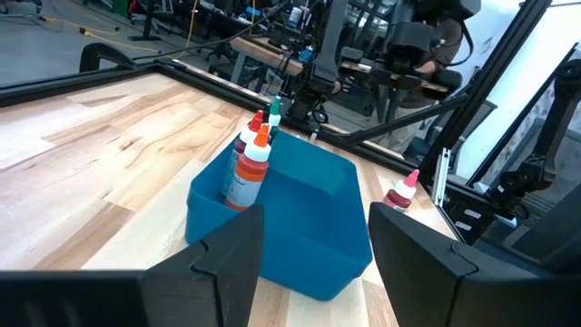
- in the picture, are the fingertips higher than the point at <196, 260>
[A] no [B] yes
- B
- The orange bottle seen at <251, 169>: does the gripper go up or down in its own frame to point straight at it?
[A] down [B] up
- A
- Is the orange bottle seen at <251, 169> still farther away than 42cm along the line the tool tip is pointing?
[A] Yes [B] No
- B
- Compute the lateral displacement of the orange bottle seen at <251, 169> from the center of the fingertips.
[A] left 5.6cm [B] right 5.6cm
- A
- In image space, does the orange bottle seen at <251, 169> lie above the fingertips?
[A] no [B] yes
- B
